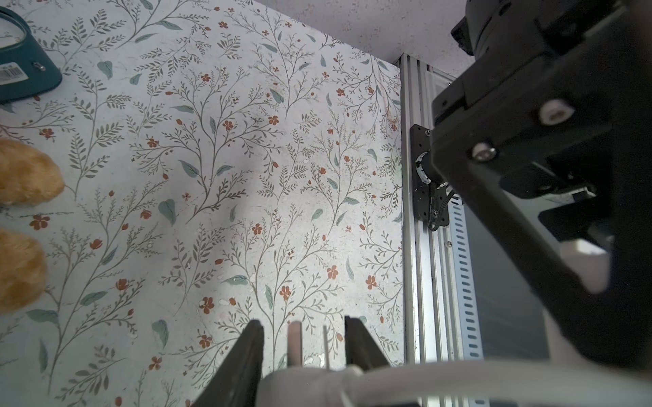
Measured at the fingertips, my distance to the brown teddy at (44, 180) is 32.0 centimetres.
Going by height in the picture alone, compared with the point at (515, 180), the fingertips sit lower.
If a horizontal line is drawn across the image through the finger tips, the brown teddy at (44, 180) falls above it.
